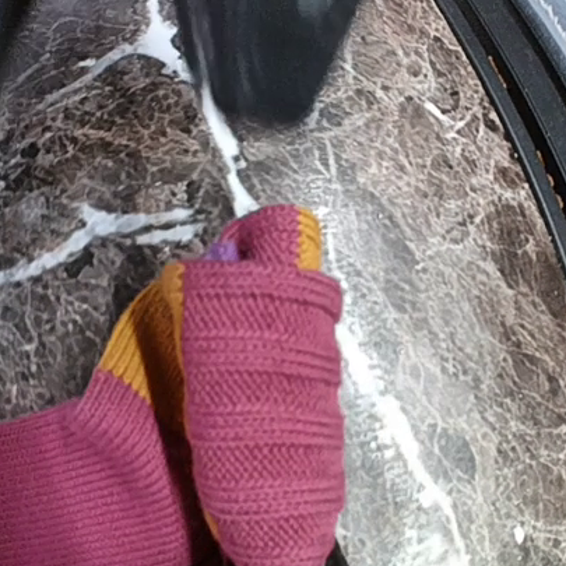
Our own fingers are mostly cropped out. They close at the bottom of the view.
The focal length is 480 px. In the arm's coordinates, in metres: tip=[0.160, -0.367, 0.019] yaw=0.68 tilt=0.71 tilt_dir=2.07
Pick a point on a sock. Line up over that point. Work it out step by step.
Sock: at (53, 521)
Going straight down, the gripper lands at: (288, 554)
Error right in the picture ≈ -0.050 m
Error up in the picture ≈ 0.007 m
Picture right, in the arm's axes = (cos(yaw), sin(yaw)) = (cos(0.68), sin(0.68)) = (0.778, 0.629)
Picture up, in the arm's axes = (-sin(yaw), cos(yaw)) = (-0.629, 0.778)
Move = error right × picture right + error up × picture up = -0.050 × (0.778, 0.629) + 0.007 × (-0.629, 0.778) = (-0.043, -0.026) m
New position = tip + move = (0.160, -0.367) + (-0.043, -0.026) = (0.117, -0.393) m
Length of the move = √((-0.043)² + (-0.026)²) = 0.050 m
Lined up before moving (within 0.02 m)? 0.050 ≥ 0.02, so no
